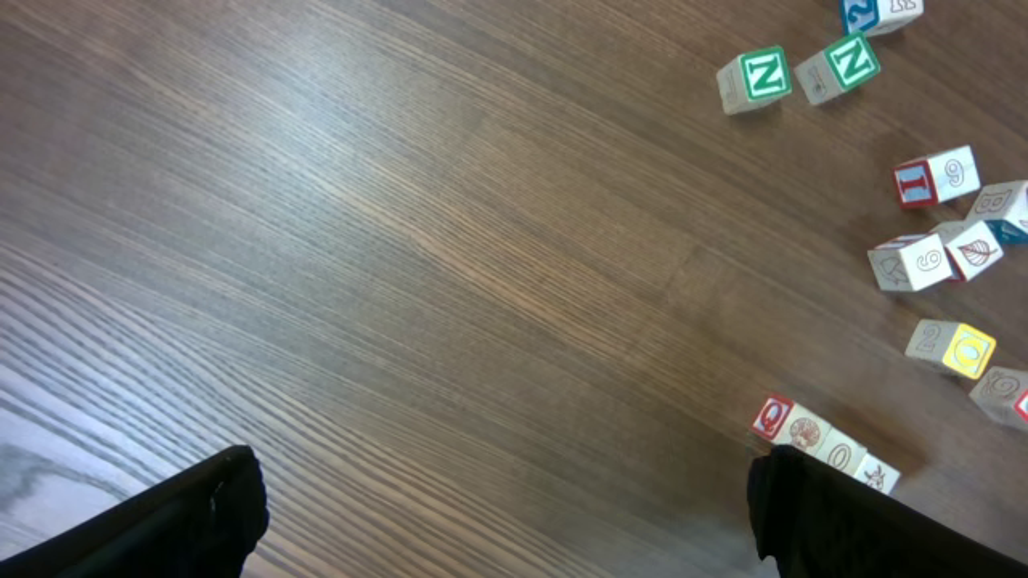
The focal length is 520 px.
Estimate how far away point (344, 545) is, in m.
0.34
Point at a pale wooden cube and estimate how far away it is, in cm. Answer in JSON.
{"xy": [911, 267], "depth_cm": 33.4}
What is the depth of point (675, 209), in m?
0.35
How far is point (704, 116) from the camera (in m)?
0.35
